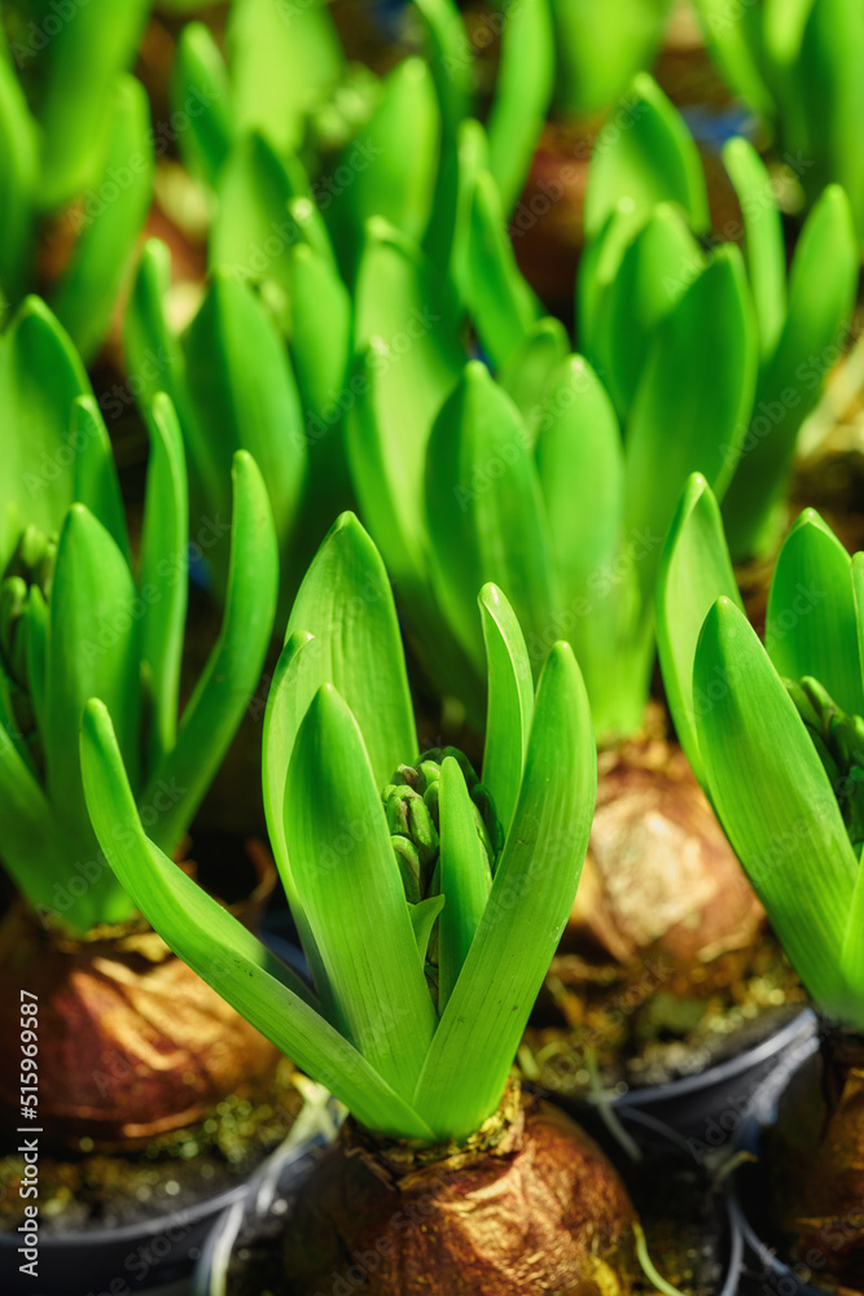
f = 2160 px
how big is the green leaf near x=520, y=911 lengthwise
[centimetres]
~7.7 cm

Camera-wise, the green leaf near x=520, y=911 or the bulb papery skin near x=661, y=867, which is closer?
the green leaf

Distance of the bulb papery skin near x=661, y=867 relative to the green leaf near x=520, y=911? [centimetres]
~9.7 cm

